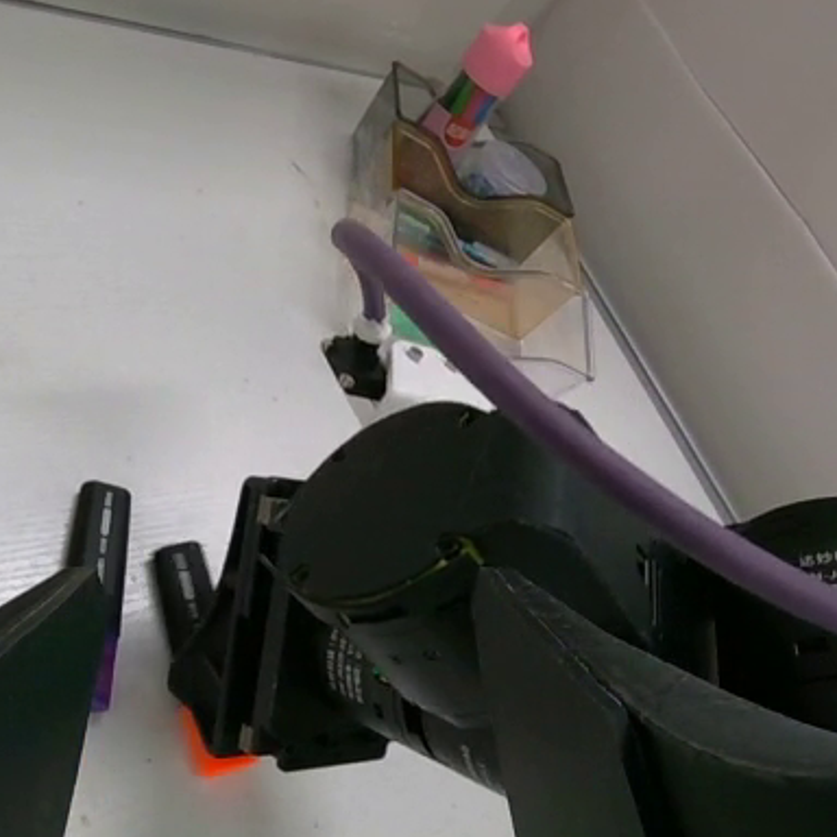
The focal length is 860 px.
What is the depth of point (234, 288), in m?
0.515
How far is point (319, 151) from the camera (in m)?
0.631
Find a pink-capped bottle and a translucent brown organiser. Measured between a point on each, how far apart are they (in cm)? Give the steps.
Pink-capped bottle: at (500, 53), depth ≈ 57.0 cm
Translucent brown organiser: at (524, 299), depth ≈ 63.7 cm
Offset across the image ≈ 15.5 cm
Depth offset = 63.7 - 57.0 = 6.7 cm
Straight-line distance = √(offset across the image² + depth offset²) = √(15.5² + 6.7²) = 16.9 cm
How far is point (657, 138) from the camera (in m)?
0.737
